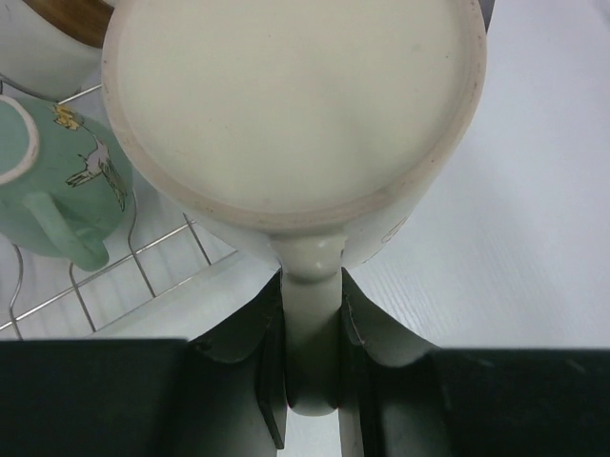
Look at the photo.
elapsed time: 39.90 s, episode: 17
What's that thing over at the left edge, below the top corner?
It's a green mug with a handle and a printed picture on its side.
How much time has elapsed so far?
39.90 s
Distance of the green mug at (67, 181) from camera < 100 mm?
No
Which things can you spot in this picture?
I can see a large cream cup-like object, a green mug with a printed design, a metal wire rack, part of another pale item with a brown band, and dark gripper fingers.
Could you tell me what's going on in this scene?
A dark gripper is at the bottom of the view, with a cream cup-like object right in front of it. Behind that, a wire rack stands on a plain pale surface, with more crockery on the left side.
